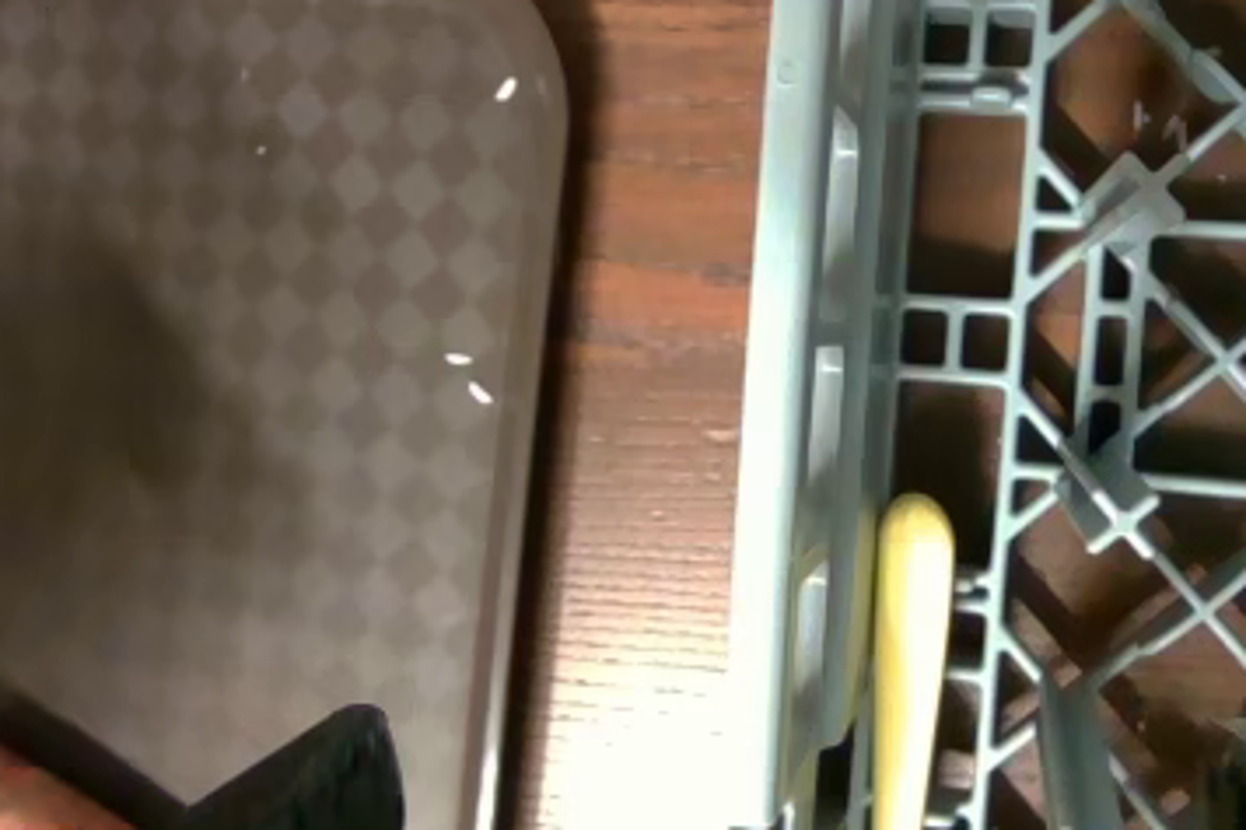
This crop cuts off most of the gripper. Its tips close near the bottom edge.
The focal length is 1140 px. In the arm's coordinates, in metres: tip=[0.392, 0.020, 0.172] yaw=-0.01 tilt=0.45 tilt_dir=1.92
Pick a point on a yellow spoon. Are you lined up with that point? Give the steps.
Yellow spoon: pixel (915, 527)
Going straight down, the gripper lands at: (914, 544)
Error right in the picture ≈ 0.000 m
Error up in the picture ≈ 0.004 m
Picture right, in the arm's axes = (cos(yaw), sin(yaw)) = (cos(-0.01), sin(-0.01)) = (1.000, -0.010)
Picture up, in the arm's axes = (-sin(yaw), cos(yaw)) = (0.010, 1.000)
Move = error right × picture right + error up × picture up = 0.000 × (1.000, -0.010) + 0.004 × (0.010, 1.000) = (0.000, 0.004) m
Goal = tip + move = (0.392, 0.020) + (0.000, 0.004) = (0.392, 0.024) m
Distance to move = √(0.000² + 0.004²) = 0.004 m
Lined up (within 0.02 m)? 0.004 < 0.02, so yes
